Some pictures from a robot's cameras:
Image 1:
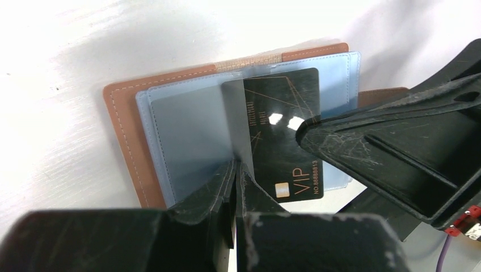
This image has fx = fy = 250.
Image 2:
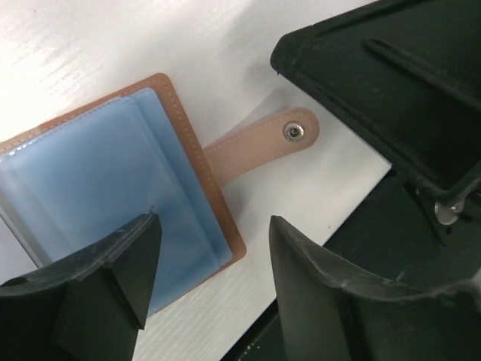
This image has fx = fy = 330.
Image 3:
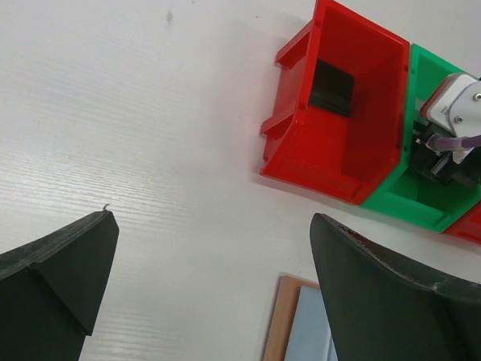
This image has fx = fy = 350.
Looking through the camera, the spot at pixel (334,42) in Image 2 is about 0.113m away.
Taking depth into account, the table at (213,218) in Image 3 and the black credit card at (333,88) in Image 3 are 0.214m apart.
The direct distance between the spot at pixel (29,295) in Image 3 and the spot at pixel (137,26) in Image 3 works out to 0.322m.
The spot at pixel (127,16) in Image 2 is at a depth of 0.137m.
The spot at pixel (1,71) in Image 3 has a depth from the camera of 0.288m.
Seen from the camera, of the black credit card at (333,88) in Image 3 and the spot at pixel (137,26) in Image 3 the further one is the black credit card at (333,88) in Image 3.
